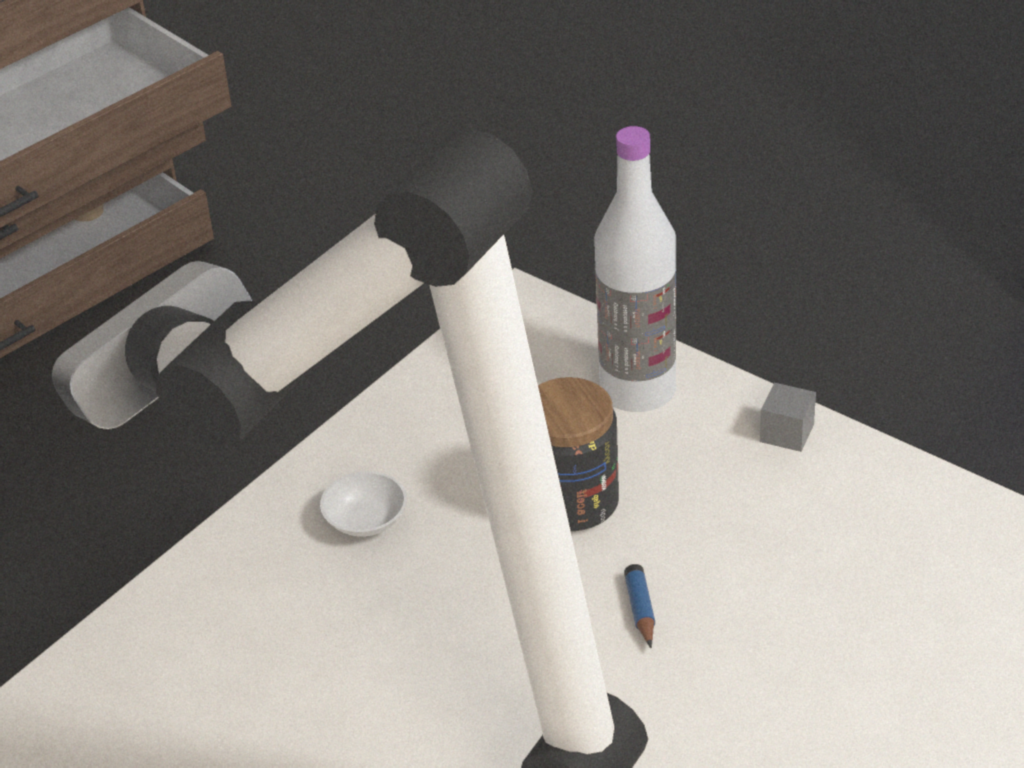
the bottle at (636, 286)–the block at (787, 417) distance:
0.6 ft
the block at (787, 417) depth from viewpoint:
6.7 ft
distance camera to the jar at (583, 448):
6.4 ft
